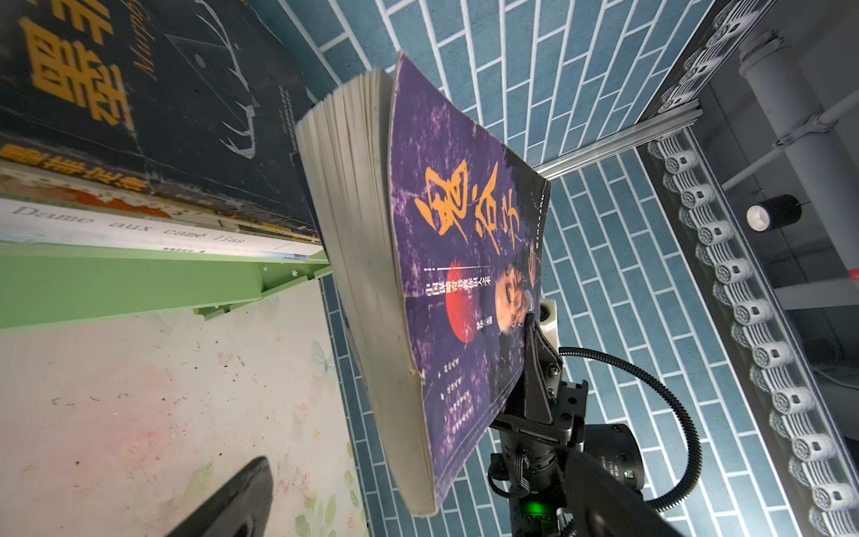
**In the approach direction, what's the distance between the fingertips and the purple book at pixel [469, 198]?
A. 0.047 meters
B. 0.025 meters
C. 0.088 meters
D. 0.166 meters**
C. 0.088 meters

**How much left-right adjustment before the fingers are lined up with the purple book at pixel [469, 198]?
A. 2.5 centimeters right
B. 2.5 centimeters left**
A. 2.5 centimeters right

